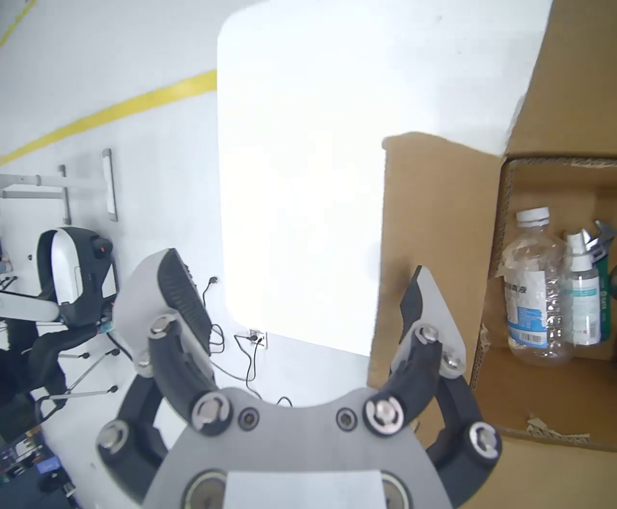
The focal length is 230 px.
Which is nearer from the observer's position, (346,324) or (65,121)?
(346,324)

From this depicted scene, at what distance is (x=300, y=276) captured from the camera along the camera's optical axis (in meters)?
0.418

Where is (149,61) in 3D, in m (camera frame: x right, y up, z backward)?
(-0.910, 1.186, -1.294)

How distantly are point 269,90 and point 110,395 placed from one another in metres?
3.239

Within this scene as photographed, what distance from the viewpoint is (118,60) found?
54.64 inches

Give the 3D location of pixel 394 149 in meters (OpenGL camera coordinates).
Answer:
(0.059, 0.067, -0.141)

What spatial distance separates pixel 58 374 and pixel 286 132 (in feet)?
7.051

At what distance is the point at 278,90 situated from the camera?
0.365m

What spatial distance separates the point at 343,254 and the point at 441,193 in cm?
22.4

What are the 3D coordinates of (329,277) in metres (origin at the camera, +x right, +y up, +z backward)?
(0.051, -0.035, -0.392)

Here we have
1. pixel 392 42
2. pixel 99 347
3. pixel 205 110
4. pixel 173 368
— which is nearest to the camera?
pixel 173 368

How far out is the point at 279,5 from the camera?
1.086 ft

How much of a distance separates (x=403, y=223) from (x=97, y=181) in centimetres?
219.1

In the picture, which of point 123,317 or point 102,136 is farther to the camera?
point 102,136

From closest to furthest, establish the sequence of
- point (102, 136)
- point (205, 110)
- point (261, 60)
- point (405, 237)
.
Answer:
point (405, 237)
point (261, 60)
point (205, 110)
point (102, 136)

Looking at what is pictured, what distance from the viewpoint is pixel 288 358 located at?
4.172 feet

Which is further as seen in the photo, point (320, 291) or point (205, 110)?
point (205, 110)

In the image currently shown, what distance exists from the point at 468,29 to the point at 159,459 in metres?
0.446

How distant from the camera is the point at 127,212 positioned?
1574 mm

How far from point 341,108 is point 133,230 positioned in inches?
68.88

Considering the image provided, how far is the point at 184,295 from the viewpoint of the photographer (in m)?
0.099

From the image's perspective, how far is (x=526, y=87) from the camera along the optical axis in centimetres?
23.1

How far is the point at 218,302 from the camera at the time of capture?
1.402 meters
